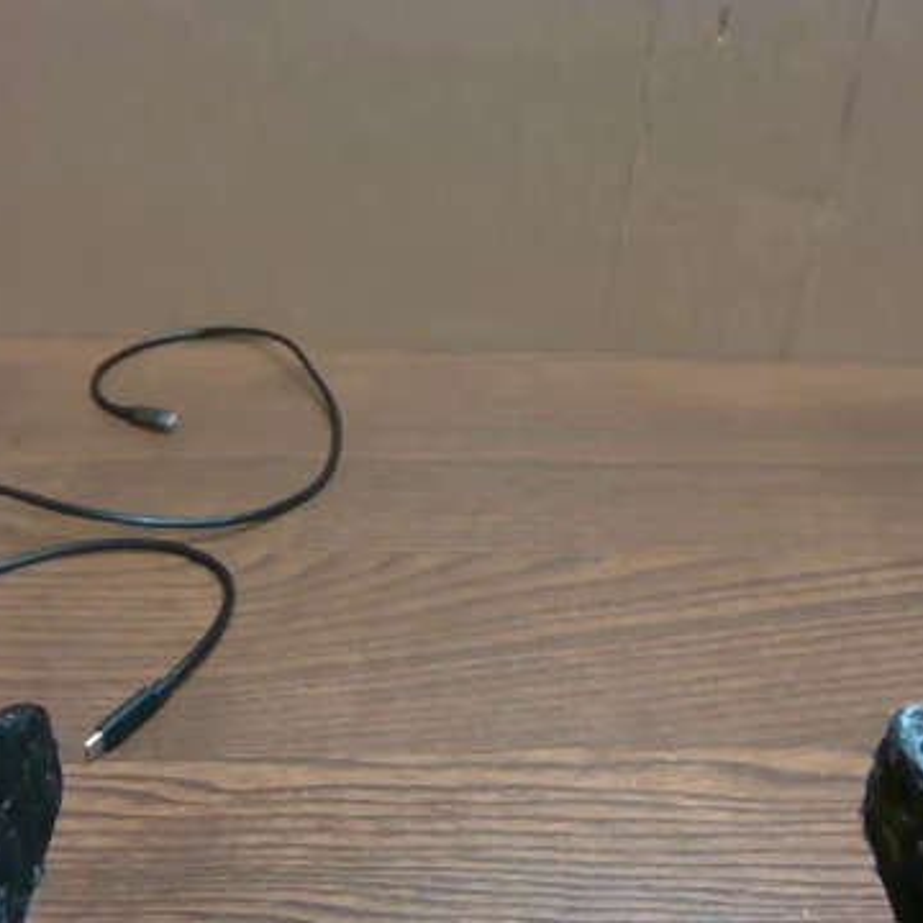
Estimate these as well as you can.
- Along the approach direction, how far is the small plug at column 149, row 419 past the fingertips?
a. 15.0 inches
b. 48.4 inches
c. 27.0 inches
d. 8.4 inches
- a.
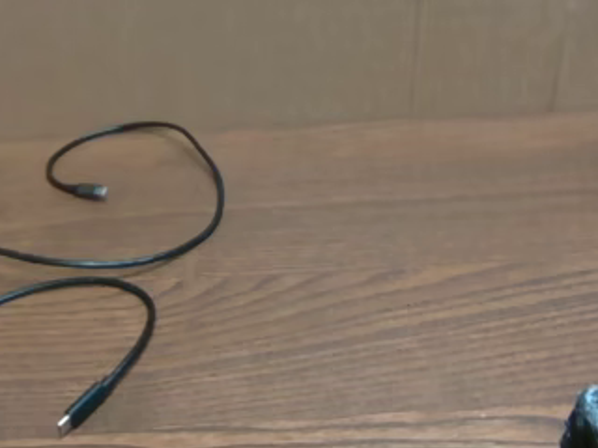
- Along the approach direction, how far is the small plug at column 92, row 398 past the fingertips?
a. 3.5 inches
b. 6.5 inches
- b.
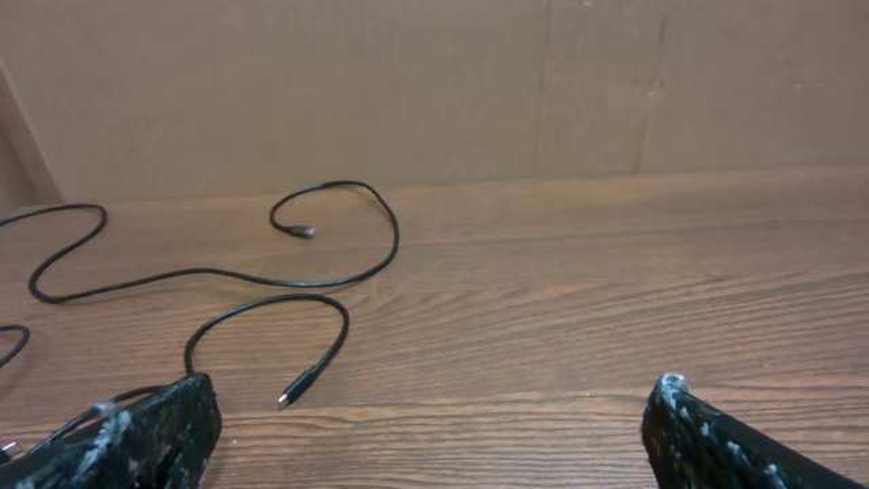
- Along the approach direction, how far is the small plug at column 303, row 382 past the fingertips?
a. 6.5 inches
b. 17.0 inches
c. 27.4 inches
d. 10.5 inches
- a.
